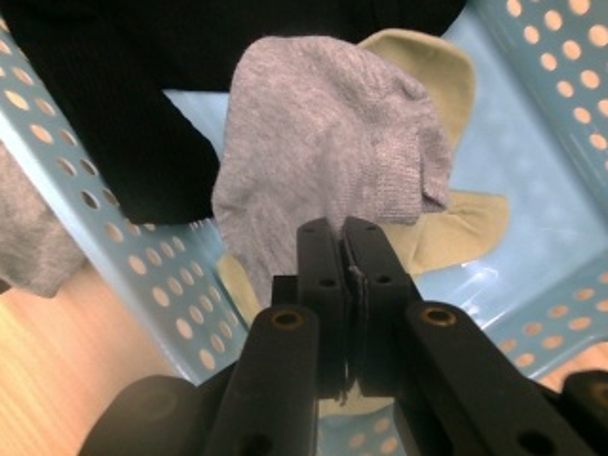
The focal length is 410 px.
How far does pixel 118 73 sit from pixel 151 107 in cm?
2.2

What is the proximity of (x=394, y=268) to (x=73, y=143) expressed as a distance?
147 millimetres

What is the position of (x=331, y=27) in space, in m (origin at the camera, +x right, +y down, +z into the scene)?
(0.013, -0.096, 0.198)

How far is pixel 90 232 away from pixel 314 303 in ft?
0.327

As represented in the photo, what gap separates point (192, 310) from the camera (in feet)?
0.575

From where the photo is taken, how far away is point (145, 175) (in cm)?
18.7

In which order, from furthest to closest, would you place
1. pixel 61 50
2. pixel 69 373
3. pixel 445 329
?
1. pixel 69 373
2. pixel 61 50
3. pixel 445 329

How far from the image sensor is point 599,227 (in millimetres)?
223

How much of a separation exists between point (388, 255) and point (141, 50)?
0.596 ft

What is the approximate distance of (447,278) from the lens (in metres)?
0.226

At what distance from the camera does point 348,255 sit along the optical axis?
94 mm

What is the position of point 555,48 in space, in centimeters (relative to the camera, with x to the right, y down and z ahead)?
(11.4, -8.2, 18.8)

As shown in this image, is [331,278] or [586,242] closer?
[331,278]

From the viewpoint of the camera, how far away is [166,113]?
0.205m

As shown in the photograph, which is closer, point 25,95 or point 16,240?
point 25,95

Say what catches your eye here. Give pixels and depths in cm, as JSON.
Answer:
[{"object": "beige sock", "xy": [430, 65], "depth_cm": 19.4}, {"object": "black garment", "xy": [114, 97], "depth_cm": 19.3}]

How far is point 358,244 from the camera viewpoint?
0.095 metres

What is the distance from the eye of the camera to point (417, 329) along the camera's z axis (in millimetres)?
67
